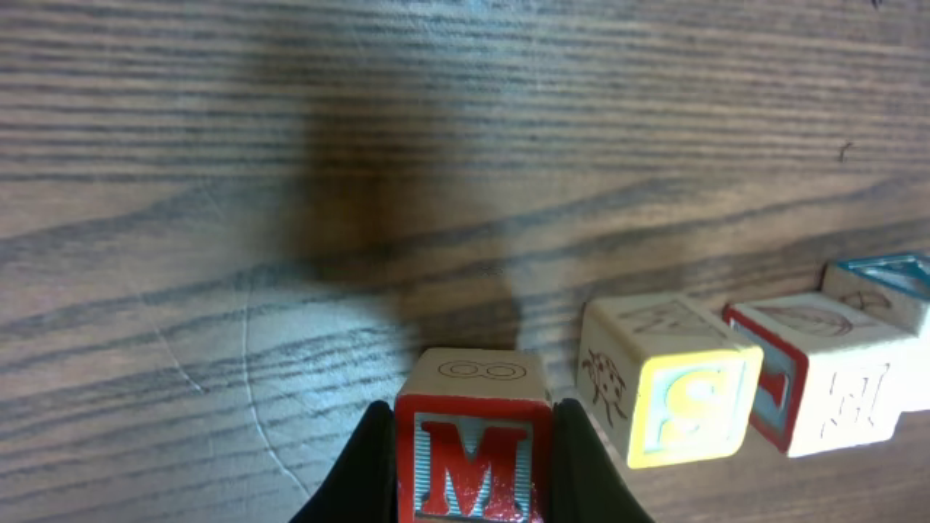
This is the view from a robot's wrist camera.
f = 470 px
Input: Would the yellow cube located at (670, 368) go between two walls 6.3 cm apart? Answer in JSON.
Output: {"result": true}
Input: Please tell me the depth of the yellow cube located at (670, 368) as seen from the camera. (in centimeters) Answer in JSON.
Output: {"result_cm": 10.1}
